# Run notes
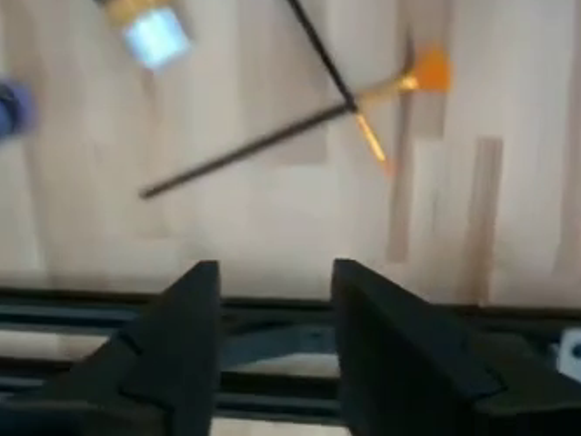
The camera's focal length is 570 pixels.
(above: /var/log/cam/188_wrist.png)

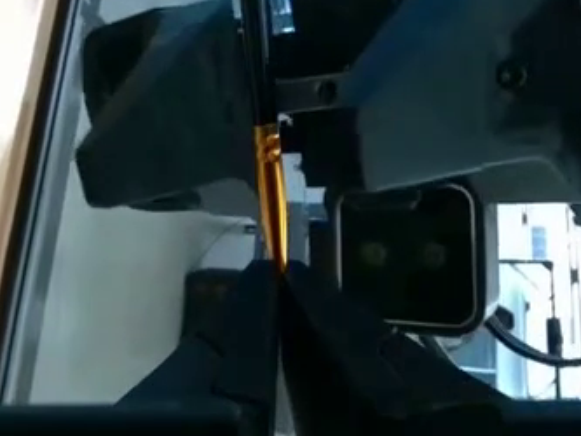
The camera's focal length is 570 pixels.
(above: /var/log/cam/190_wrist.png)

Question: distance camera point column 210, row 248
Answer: 3323 mm

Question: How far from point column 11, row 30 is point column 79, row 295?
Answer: 1681 mm

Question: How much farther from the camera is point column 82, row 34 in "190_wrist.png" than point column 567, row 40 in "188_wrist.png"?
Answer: 390 mm

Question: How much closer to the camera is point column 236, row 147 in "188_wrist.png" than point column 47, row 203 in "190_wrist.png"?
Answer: 294 mm

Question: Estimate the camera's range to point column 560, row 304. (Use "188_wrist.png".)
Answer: 323 mm

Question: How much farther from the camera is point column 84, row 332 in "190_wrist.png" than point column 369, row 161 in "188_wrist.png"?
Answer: 1821 mm

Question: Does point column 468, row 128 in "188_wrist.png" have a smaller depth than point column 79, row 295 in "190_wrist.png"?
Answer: yes

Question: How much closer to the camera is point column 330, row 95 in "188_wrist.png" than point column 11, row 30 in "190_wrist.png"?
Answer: 269 mm

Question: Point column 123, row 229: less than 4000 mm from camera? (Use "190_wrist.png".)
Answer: yes

